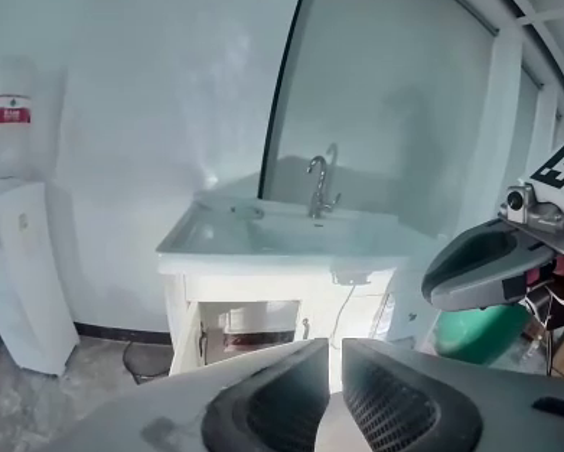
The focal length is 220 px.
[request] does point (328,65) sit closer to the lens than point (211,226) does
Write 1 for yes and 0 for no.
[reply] 0
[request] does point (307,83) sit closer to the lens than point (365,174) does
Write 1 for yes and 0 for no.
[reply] 1
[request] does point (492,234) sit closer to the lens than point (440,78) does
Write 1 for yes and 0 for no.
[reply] 1
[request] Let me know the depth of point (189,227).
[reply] 58.5 centimetres
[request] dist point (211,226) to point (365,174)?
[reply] 85.1 centimetres
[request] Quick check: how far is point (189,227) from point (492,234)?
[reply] 62.4 centimetres
